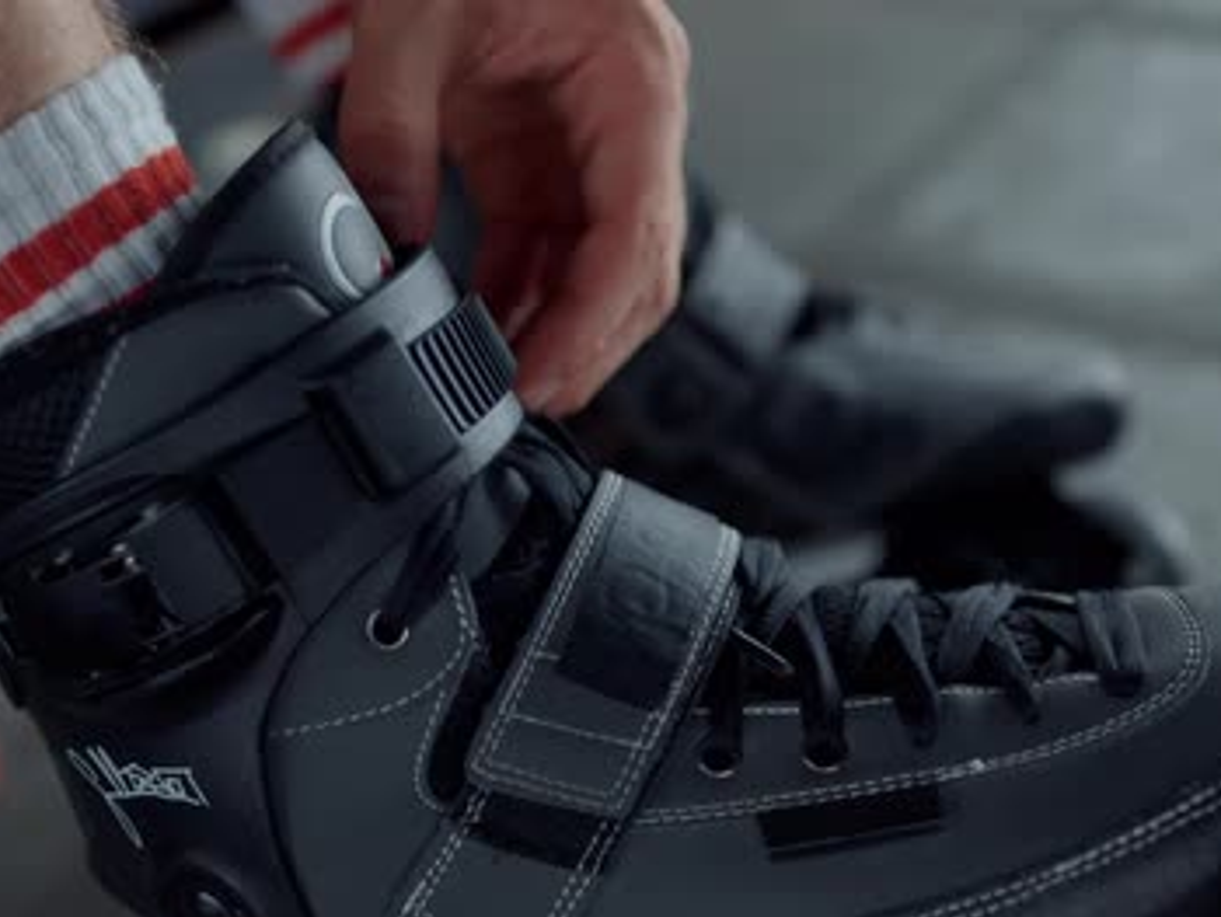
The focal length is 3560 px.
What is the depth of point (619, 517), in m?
0.716
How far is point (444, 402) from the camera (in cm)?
69.3
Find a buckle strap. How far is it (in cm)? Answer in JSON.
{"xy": [556, 768], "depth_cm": 70.3}
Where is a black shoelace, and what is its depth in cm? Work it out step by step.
Pixel: (863, 643)
Endpoints: (381, 608), (1142, 671)
Span in pixels = √((1142 - 381)² + (671 - 608)²) = 764 px
Real span ≈ 15.5 cm
Depth = focal length × real span / span in pixels = 3560 × 15.5 / 764 = 72.2 cm
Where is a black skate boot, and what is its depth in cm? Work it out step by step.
Pixel: (835, 399)
Endpoints: (619, 378), (1121, 427)
Span in pixels = √((1121 - 619)² + (427 - 378)²) = 504 px
Real span ≈ 13.8 cm
Depth = focal length × real span / span in pixels = 3560 × 13.8 / 504 = 97.5 cm
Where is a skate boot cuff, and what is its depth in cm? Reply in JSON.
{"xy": [204, 458], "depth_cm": 68.1}
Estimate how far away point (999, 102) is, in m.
1.272
